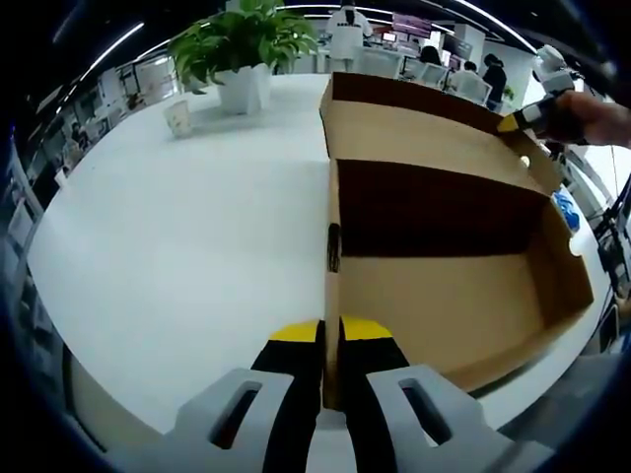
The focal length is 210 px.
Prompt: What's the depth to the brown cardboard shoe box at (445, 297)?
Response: 164 mm

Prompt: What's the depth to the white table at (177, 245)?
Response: 200 mm

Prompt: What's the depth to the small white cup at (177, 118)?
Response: 347 mm

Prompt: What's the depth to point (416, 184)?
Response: 151 mm

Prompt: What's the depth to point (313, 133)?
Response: 360 mm

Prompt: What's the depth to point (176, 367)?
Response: 120 mm

